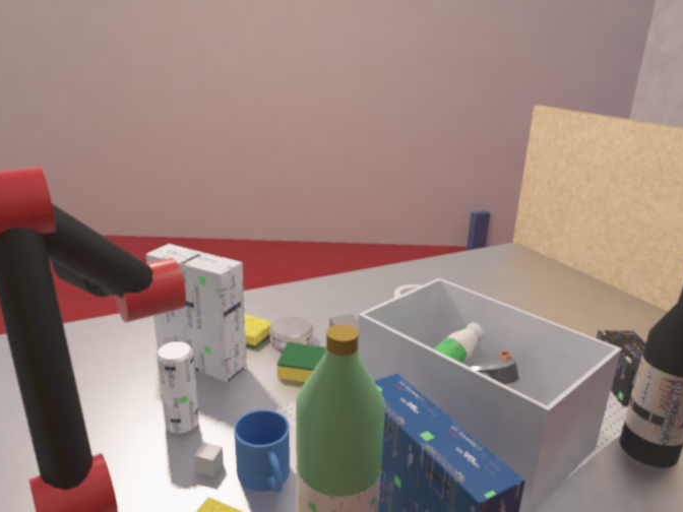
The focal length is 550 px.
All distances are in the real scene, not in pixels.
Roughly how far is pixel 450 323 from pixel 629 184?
24.62 inches

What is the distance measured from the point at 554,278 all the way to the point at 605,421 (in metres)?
0.554

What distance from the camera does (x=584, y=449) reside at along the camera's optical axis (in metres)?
0.802

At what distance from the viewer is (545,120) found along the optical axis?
147.7 cm

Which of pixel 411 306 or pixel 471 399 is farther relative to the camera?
pixel 411 306

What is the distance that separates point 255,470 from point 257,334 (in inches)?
14.35

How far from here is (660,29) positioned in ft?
7.742

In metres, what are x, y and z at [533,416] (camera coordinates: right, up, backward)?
(0.223, -0.187, -0.664)

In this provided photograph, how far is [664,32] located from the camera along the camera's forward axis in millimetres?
2347

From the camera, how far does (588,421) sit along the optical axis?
774 millimetres

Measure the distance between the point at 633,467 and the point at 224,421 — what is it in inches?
23.56

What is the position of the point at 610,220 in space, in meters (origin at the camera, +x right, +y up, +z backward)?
(0.633, 0.083, -1.353)

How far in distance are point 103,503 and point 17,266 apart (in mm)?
233

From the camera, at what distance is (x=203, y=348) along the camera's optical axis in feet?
3.125

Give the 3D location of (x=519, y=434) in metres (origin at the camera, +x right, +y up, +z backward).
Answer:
(0.214, -0.215, -0.684)

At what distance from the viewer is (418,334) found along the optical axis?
3.186ft

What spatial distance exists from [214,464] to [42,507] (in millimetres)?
294

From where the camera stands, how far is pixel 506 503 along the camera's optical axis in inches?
21.69

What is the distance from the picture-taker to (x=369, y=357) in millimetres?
850
